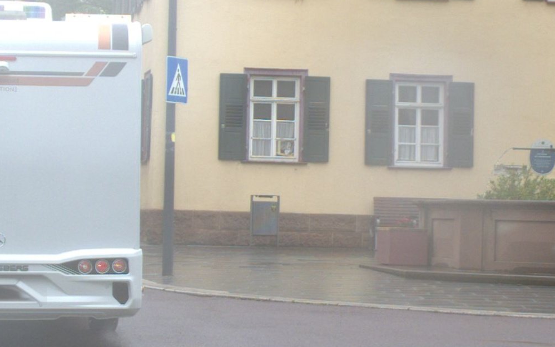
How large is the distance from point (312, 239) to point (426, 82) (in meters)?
3.55

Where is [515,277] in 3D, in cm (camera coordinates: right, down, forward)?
(294, 128, 2372)

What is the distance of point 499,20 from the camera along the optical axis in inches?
1377

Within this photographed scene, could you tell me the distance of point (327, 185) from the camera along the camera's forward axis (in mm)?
34361

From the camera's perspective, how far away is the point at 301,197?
34.3 metres

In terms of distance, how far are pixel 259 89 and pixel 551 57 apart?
5417 mm

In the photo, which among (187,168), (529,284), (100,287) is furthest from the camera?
(187,168)

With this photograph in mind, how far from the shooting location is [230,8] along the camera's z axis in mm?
34218

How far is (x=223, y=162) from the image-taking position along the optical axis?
34124mm

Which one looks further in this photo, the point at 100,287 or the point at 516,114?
the point at 516,114

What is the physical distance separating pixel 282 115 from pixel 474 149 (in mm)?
5782

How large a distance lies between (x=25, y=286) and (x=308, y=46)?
20434 mm

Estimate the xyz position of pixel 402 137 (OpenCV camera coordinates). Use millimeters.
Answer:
(2249, -649, 34559)

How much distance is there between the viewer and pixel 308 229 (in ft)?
113

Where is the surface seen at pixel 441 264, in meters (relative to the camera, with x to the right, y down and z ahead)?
(2.30, 1.27, 26.74)

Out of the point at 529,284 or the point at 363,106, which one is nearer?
the point at 529,284

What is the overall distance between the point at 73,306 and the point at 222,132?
1979 cm

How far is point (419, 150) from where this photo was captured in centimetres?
3483

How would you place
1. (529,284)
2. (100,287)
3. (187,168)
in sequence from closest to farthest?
(100,287)
(529,284)
(187,168)

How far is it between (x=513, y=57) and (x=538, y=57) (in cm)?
47

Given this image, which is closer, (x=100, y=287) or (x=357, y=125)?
(x=100, y=287)

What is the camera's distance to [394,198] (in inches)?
1355

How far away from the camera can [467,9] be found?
34.9 metres
